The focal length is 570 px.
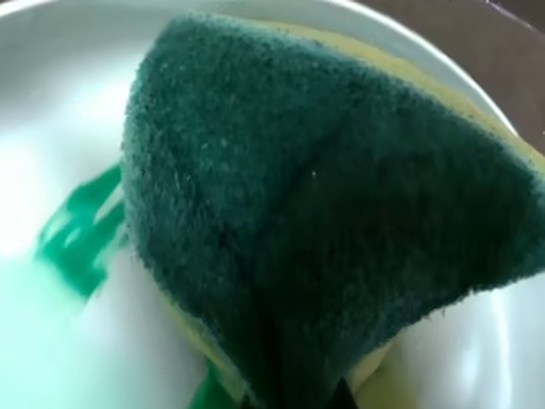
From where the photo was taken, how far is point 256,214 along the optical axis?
0.273ft

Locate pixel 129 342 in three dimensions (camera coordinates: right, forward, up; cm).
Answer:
(-2.8, 11.5, -2.8)

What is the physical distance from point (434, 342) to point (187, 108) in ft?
0.32

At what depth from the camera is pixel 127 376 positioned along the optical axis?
0.379 feet

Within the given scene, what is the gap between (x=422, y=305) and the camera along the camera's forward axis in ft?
0.28

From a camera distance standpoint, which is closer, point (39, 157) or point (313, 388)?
point (313, 388)

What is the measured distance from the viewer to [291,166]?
3.34 inches

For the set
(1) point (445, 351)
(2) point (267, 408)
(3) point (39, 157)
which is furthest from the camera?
(1) point (445, 351)

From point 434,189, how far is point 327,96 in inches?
0.85

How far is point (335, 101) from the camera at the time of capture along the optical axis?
0.284 feet

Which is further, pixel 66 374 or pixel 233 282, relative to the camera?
pixel 66 374

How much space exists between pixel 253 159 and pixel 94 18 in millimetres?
42

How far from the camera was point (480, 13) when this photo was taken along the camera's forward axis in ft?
0.51

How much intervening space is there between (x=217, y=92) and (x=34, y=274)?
50 mm

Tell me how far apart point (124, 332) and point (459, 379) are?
9.2cm

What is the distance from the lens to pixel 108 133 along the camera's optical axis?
0.359ft

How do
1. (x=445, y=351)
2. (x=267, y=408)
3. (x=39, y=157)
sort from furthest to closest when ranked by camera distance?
(x=445, y=351) → (x=39, y=157) → (x=267, y=408)

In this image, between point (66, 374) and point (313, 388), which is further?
point (66, 374)

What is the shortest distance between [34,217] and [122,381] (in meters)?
0.04

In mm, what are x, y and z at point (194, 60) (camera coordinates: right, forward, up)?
(-12, 87, 22)

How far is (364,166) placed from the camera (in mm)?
86

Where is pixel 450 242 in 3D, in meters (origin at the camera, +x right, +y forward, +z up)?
(0.027, 0.086, -0.006)

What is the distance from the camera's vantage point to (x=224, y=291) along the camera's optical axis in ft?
0.27
